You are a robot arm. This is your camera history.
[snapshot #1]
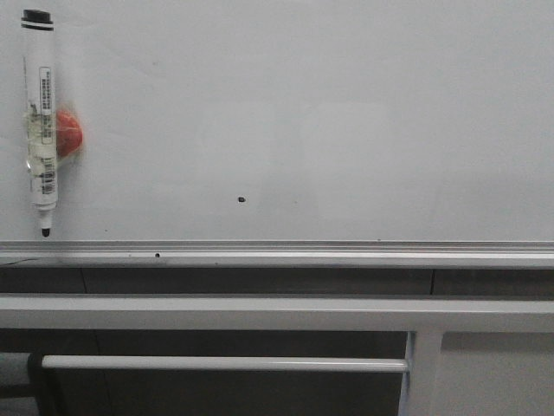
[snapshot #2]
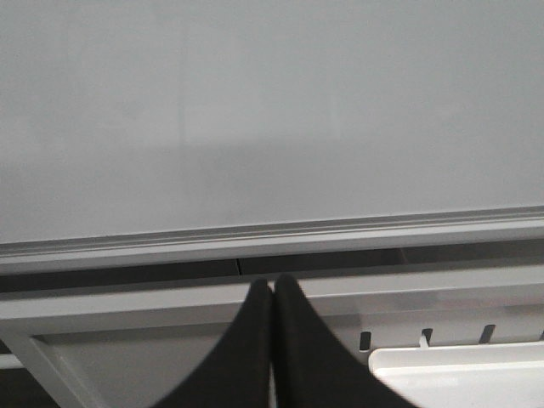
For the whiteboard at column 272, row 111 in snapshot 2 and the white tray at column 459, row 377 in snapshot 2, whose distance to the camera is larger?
white tray
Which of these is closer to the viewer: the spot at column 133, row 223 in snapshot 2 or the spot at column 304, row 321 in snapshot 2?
spot at column 304, row 321 in snapshot 2
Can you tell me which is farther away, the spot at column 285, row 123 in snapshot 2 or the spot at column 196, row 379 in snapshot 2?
spot at column 285, row 123 in snapshot 2
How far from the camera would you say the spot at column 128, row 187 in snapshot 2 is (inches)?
8.2
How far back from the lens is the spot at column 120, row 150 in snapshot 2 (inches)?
7.7
